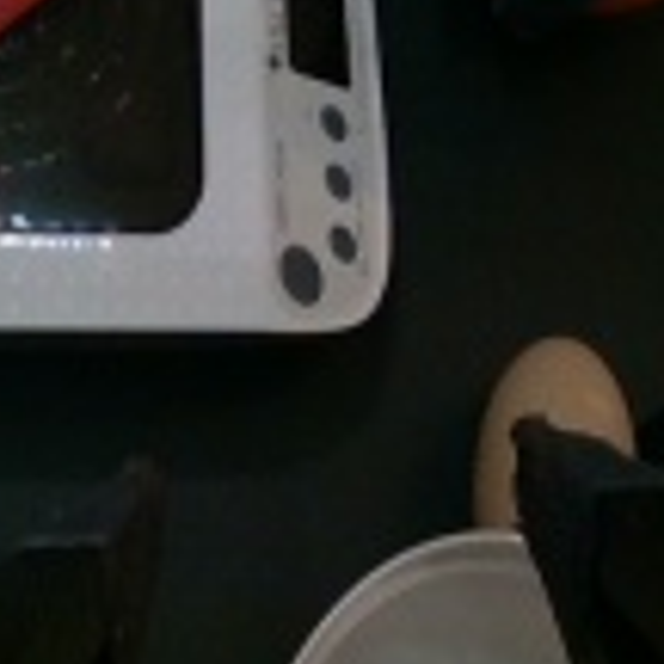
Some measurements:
**Determine whether the spot at <593, 107> or the spot at <64, 95> is closer to the camera. Tell me briefly.**
The spot at <64, 95> is closest.

**What is the distance between the camera and the spot at <464, 212>? Tell me briefly.**
Roughly 31.2 cm from the viewpoint.

**Estimate the camera's range to the spot at <328, 660>. Tell me briefly.**
It's 20.7 cm away.

**Find the depth of the spot at <476, 574>. Tell me briefly.**
That's 21.9 cm.

